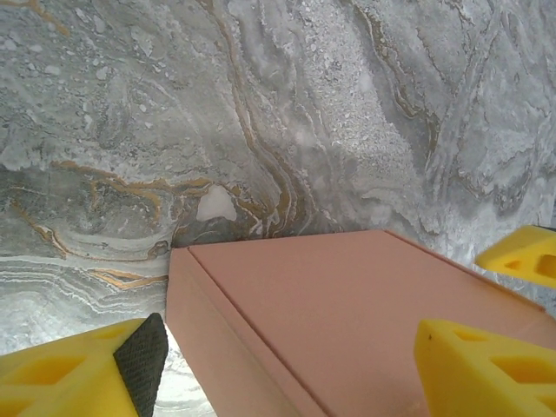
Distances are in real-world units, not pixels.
the point at <530, 381> distance from the point at <182, 256> = 0.118 metres.
the point at <334, 178> camera depth = 0.213 metres.
depth separation the point at <142, 227> to the point at <358, 182> = 0.083 metres.
